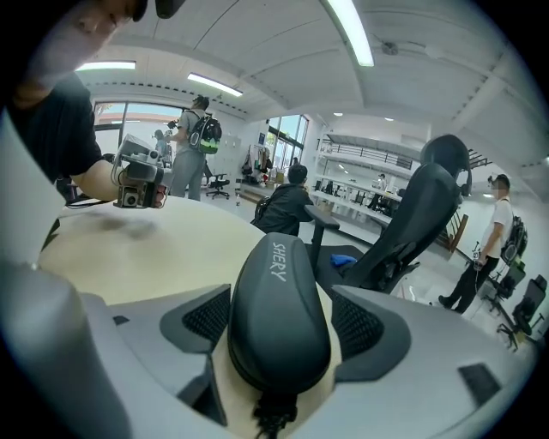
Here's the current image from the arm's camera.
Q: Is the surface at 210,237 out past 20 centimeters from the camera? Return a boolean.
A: True
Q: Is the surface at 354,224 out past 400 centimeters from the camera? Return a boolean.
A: False
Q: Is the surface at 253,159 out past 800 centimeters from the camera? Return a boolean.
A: False
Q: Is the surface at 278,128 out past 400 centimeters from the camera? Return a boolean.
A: True
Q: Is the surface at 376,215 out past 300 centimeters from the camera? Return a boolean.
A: False
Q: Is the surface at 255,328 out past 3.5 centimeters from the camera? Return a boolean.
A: True
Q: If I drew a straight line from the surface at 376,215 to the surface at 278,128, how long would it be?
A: 538 centimeters
